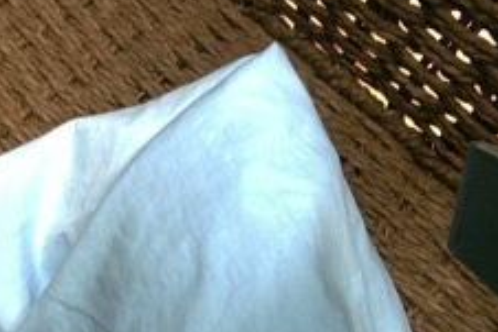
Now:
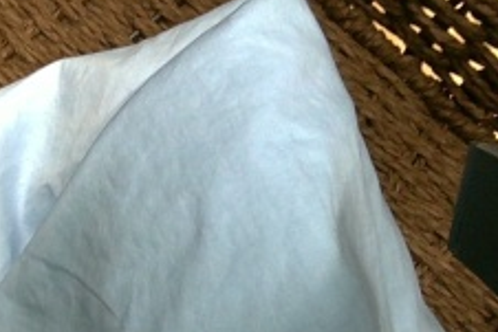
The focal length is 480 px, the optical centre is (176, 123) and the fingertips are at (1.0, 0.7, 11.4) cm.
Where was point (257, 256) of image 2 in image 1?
[251, 292]
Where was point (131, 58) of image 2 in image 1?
[138, 117]
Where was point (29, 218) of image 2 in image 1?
[47, 264]
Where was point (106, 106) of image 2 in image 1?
[116, 162]
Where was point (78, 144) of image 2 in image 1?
[91, 195]
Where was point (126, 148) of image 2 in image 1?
[135, 198]
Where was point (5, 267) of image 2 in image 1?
[25, 309]
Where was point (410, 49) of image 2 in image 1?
[392, 104]
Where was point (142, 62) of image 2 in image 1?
[147, 121]
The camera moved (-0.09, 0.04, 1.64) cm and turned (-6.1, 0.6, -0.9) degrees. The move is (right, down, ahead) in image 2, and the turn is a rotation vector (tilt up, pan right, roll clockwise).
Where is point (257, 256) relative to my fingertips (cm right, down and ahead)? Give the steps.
Same point in image 1: (251, 292)
Lens distortion: small
Without the rotation = (251, 292) rotated by (6.1, -0.6, 0.9) degrees = (241, 237)
Shift in y = 237 - 256 = -19 px
Pixels from centre = 237 - 123 = 114 px
Depth = (focal length * move down - pixels from centre * move ahead) / shift = (480 * 0.04 - 114 * 1.64) / (-19) = (19.2 - 186.96) / (-19) = -167.76 / (-19) = 8.8 cm
Right of the camera = (x - centre x) * depth / focal length = (257 - 176) * 8.8 / 480 = 1.5 cm
Down from the camera = (y - centre y) * depth / focal length = (256 - 123) * 8.8 / 480 = 2.4 cm
From the fingertips = (right, down, depth) - fingertips = (1.5, 2.4, 8.8) - (1.0, 0.7, 11.4) = (0.5, 1.7, -2.6) cm
Between the fingers? maybe
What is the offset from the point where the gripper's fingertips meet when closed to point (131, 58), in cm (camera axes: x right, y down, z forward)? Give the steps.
Same point in image 1: (138, 117)
Lens distortion: small
Without the rotation = (138, 117) rotated by (6.1, -0.6, 0.9) degrees = (133, 65)
Shift in y = 65 - 58 = 7 px, too small to triangulate
Depth ~ 14.5 cm
Right of the camera = (x - centre x) * depth / focal length = (131 - 176) * 14.5 / 480 = -1.4 cm
Down from the camera = (y - centre y) * depth / focal length = (58 - 123) * 14.5 / 480 = -2.0 cm
From the fingertips = (right, down, depth) - fingertips = (-1.4, -2.0, 14.5) - (1.0, 0.7, 11.4) = (-2.4, -2.7, 3.1) cm
Between the fingers? no
